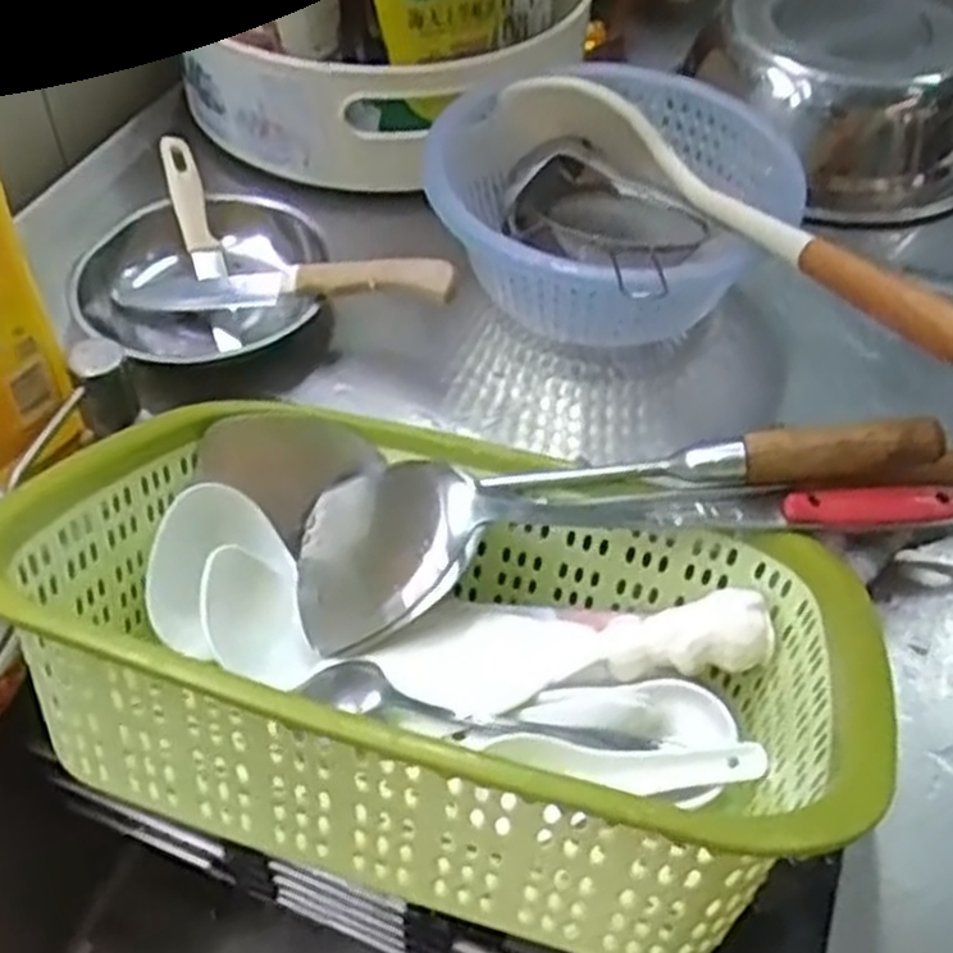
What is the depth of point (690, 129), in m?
0.57
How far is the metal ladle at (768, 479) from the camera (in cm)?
49.7
